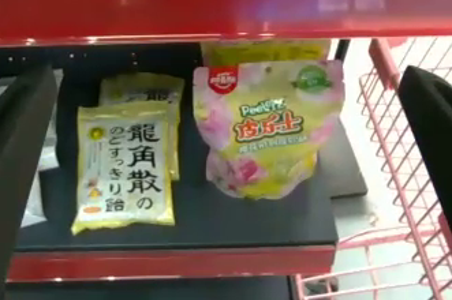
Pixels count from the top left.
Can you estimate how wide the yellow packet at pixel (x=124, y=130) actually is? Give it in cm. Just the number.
12.0
